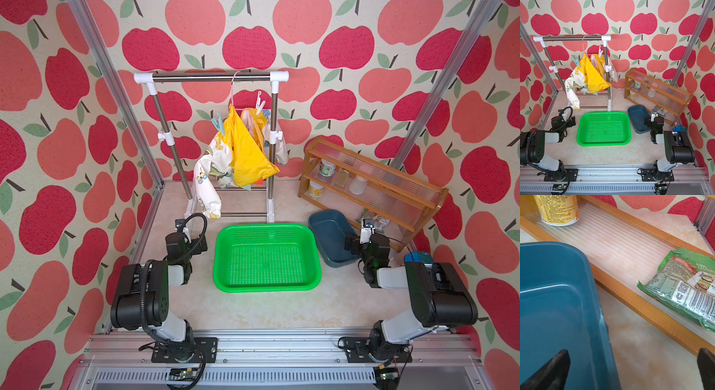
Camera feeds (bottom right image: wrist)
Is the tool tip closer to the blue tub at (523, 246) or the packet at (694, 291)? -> the packet
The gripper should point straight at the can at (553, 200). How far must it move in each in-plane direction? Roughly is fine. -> left 14 centimetres, up 10 centimetres
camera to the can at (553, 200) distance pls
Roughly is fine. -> around 24 centimetres
